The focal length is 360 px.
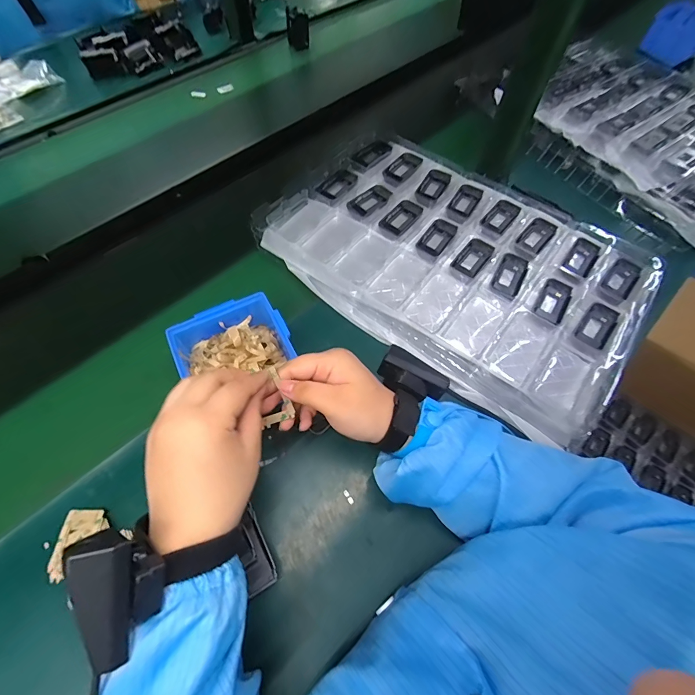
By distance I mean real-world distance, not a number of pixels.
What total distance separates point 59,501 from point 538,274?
625 mm

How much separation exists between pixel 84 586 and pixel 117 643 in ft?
0.127

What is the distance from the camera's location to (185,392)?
26.7 cm

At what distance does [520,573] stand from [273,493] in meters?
0.244

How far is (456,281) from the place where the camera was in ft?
1.618

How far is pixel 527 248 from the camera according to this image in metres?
0.515

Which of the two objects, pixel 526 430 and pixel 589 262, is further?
pixel 589 262

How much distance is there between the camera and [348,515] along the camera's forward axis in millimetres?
390

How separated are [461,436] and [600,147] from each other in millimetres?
605

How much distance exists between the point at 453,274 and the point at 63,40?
1.227 metres

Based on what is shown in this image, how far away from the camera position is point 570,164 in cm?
64.7

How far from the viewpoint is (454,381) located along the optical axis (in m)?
0.455

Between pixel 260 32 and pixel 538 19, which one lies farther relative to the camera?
pixel 260 32

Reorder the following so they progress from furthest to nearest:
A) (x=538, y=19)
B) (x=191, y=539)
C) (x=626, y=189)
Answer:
(x=626, y=189)
(x=538, y=19)
(x=191, y=539)

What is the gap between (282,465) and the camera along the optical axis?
1.354 ft

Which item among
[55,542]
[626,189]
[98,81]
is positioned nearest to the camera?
[55,542]

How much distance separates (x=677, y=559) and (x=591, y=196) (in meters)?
0.599

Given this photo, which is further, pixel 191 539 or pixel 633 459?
pixel 633 459

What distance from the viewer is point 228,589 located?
24.6 cm

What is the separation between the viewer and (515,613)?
0.245 m

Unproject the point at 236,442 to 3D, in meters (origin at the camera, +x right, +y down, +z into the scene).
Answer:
(-0.081, 0.069, 0.265)

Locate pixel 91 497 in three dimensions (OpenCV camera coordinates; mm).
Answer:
(-272, 160, 388)

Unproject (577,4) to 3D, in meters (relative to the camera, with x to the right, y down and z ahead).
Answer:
(0.257, -0.384, 0.408)
